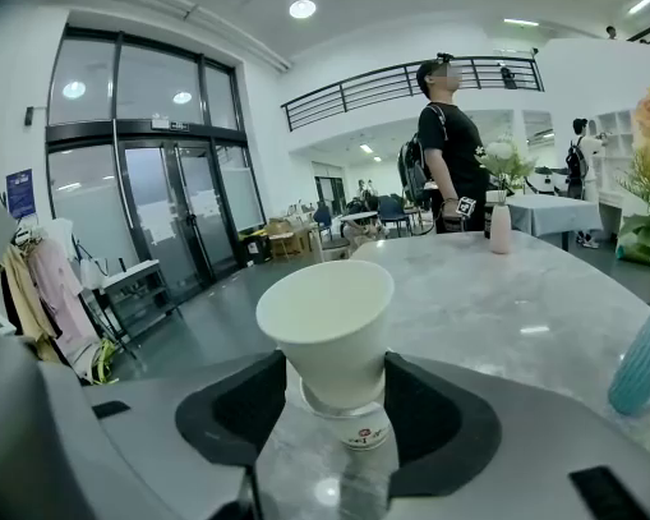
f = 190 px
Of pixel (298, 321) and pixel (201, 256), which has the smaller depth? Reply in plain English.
Pixel (298, 321), it seems.
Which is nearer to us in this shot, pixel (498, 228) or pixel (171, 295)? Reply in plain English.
Pixel (498, 228) is closer to the camera.
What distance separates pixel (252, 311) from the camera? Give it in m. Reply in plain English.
Its depth is about 1.97 metres.
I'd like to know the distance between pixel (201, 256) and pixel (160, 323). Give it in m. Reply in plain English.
That's roughly 1.22 metres.
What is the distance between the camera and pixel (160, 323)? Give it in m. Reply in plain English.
1.98 metres, roughly.
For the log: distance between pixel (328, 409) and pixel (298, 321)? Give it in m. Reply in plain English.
Looks like 0.08 metres.
